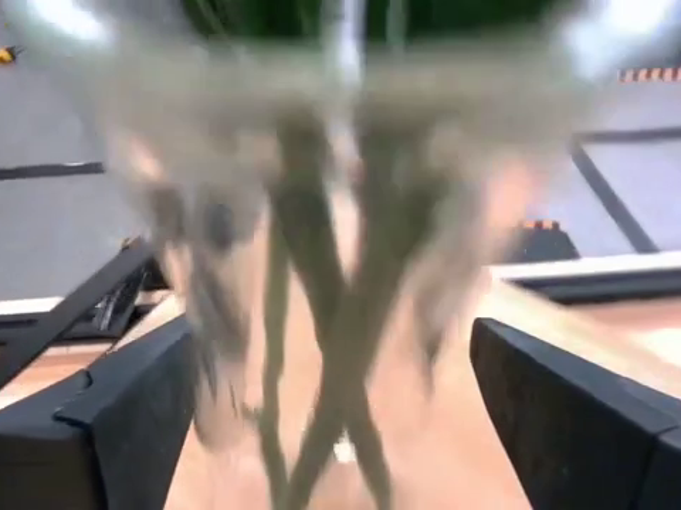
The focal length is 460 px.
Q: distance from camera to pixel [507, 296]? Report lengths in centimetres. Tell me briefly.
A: Pixel [507, 296] appears at a camera distance of 19.8 centimetres.
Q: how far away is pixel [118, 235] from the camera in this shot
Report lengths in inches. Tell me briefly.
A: Pixel [118, 235] is at a depth of 61.0 inches.
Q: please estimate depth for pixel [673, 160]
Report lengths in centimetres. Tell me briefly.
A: Pixel [673, 160] has a depth from the camera of 194.9 centimetres.
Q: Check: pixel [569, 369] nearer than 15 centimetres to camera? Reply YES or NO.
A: YES.
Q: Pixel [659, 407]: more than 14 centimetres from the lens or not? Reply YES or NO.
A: NO.
